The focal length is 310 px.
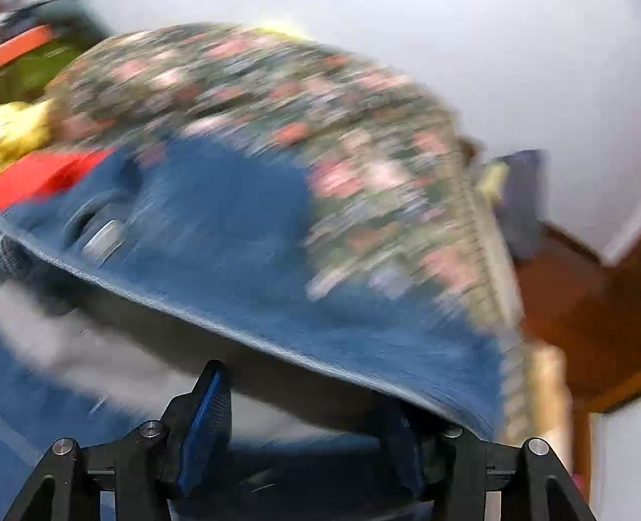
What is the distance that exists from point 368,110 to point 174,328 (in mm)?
389

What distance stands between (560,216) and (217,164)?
1.76 meters

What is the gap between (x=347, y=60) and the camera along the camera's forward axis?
482 mm

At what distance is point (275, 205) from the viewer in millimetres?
169

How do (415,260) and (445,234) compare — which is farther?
(445,234)

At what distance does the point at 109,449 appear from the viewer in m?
0.06

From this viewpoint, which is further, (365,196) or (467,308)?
(365,196)

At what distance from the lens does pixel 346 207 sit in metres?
0.31

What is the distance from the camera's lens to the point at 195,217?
15.6cm

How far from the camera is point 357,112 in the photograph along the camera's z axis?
1.273 feet

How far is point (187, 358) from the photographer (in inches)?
4.90

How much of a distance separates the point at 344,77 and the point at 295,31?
0.80 meters

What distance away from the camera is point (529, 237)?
110.0 cm

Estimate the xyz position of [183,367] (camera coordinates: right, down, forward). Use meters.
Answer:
(-0.060, 0.046, 0.123)

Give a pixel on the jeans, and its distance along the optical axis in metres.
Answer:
[226, 240], 0.153 metres

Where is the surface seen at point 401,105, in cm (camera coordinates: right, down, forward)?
(13.3, -25.4, 45.4)

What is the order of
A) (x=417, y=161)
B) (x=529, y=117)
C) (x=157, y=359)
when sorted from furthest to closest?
1. (x=529, y=117)
2. (x=417, y=161)
3. (x=157, y=359)

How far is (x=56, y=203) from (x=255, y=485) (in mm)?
232
